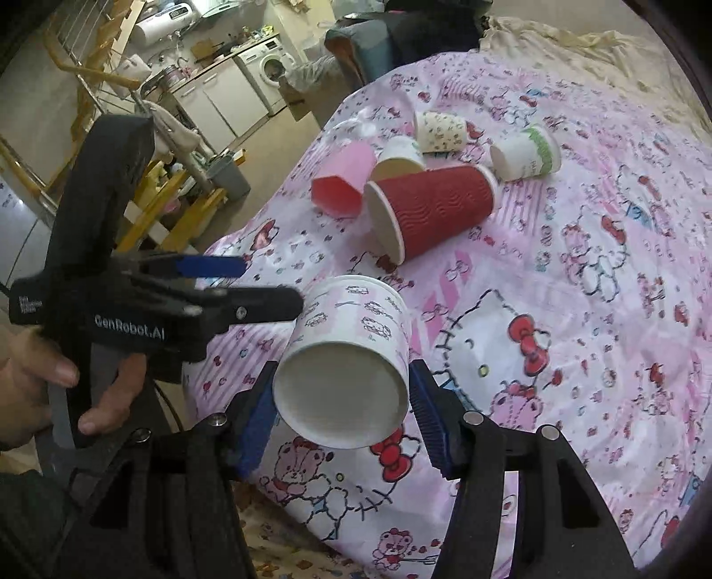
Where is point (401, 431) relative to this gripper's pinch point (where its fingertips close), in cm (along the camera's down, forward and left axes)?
(6.9, 6.3, -4.3)

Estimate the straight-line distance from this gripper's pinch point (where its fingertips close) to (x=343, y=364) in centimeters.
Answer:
3.2

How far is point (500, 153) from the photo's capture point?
0.860ft

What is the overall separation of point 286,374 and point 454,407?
0.062 metres

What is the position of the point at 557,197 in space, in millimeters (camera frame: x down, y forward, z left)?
(-125, 252, -268)

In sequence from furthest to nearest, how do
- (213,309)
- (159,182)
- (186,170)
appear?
(159,182) > (186,170) > (213,309)

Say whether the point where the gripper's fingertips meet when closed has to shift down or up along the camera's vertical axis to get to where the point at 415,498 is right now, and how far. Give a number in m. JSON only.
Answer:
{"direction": "down", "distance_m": 0.114}

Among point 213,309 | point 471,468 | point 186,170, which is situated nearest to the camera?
point 471,468

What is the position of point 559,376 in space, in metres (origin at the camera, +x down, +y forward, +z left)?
(0.067, 0.169, -0.179)

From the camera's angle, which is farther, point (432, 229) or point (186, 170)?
point (186, 170)

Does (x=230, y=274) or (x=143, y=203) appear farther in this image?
(x=143, y=203)

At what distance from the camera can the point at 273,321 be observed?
5.41 inches

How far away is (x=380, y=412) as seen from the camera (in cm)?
10.4

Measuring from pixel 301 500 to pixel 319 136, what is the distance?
565 mm

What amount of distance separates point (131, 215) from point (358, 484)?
1876 millimetres

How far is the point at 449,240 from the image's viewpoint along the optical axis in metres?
0.278

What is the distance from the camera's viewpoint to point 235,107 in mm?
1983

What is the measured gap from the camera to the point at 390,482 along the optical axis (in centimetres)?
17.2

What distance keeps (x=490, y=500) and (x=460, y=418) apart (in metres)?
0.033

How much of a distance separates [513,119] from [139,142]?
551mm

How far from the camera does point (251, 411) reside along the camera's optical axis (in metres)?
0.080

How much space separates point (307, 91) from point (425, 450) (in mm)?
991

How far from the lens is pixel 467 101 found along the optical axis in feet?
1.328

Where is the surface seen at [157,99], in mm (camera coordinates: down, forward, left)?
(-1629, 1428, 1554)

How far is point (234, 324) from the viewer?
0.119 meters

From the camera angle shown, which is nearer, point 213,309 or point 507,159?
point 213,309

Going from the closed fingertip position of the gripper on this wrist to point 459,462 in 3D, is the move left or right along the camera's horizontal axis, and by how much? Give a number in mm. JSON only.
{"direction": "right", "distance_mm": 30}
